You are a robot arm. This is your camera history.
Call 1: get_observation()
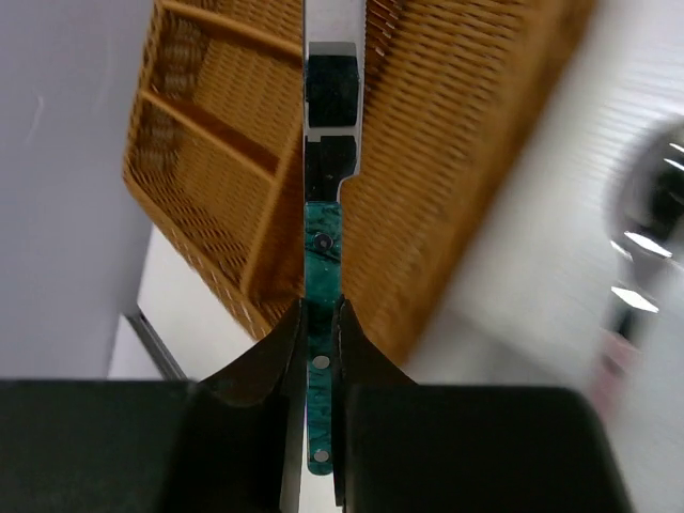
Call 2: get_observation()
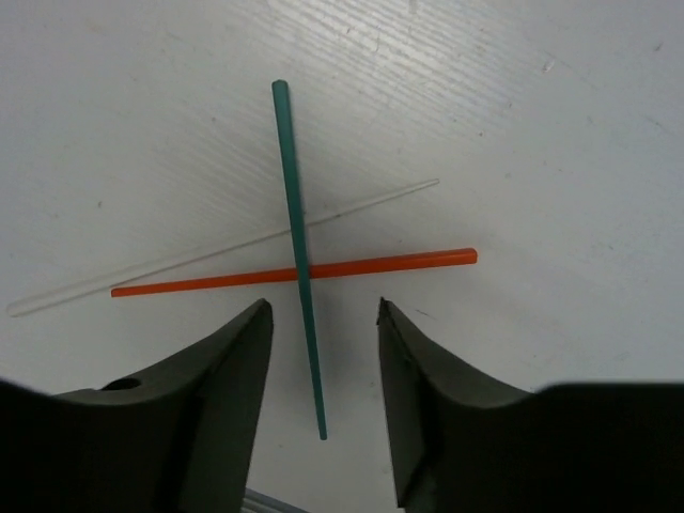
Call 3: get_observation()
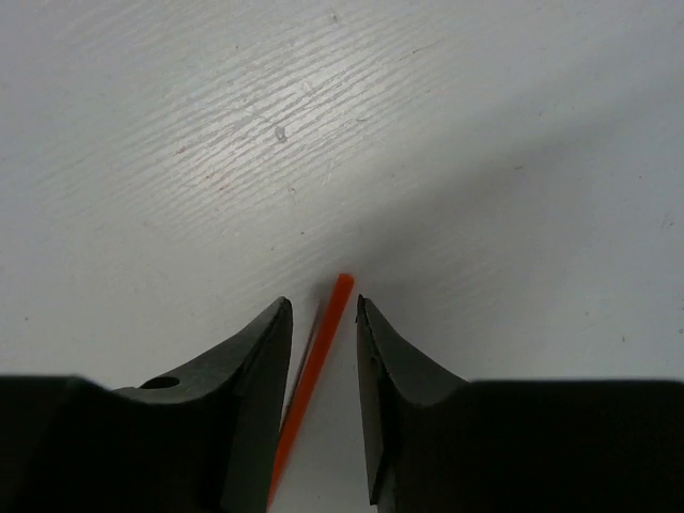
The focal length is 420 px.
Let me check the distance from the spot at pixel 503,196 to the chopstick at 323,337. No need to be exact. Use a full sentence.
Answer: The segment joining the spot at pixel 503,196 and the chopstick at 323,337 has a length of 93 millimeters.
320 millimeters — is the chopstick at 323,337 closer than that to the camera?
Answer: yes
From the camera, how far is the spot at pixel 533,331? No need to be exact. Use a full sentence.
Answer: Measured from the camera, the spot at pixel 533,331 is 178 millimeters away.
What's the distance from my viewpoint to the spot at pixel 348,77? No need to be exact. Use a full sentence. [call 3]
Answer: Looking through the camera, the spot at pixel 348,77 is about 157 millimeters away.
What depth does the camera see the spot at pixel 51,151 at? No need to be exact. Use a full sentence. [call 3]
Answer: The spot at pixel 51,151 appears at a camera distance of 164 millimeters.
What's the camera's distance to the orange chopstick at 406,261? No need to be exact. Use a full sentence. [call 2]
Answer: The depth of the orange chopstick at 406,261 is 210 millimeters.
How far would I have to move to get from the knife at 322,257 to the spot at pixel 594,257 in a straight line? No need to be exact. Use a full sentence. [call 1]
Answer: The 3D distance between the knife at 322,257 and the spot at pixel 594,257 comes to 155 millimeters.
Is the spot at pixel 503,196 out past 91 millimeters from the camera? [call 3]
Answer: yes
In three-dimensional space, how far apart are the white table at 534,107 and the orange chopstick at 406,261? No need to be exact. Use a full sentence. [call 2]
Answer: The Euclidean distance from the white table at 534,107 to the orange chopstick at 406,261 measures 92 millimeters.
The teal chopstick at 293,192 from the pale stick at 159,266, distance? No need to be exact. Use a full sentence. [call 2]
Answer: The pale stick at 159,266 lies at a distance from the teal chopstick at 293,192 of about 80 millimeters.
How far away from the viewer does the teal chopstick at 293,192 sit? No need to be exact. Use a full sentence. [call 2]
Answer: The range from the camera to the teal chopstick at 293,192 is 201 millimeters.
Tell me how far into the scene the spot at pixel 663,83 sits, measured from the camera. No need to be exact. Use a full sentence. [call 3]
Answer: From where the picture was taken, the spot at pixel 663,83 is about 157 millimeters away.
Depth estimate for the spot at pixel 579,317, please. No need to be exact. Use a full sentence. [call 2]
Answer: The estimated depth of the spot at pixel 579,317 from the camera is 222 millimeters.
